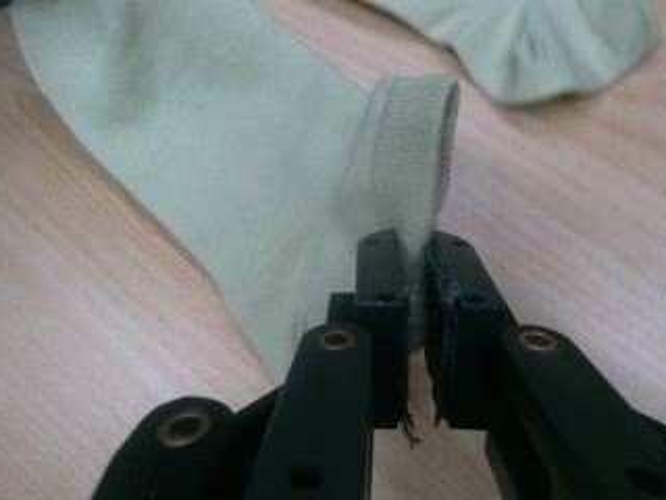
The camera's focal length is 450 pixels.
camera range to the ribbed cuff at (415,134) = 10.4 centimetres
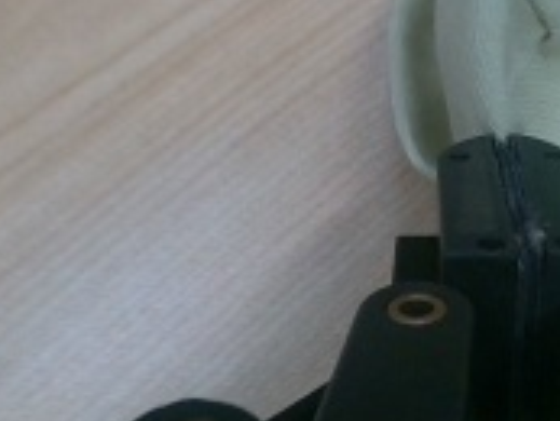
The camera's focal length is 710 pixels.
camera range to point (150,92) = 16.0 centimetres
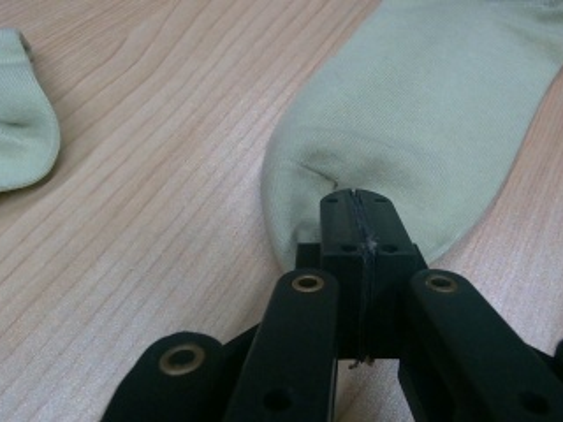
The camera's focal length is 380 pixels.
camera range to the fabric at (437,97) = 13.5 centimetres
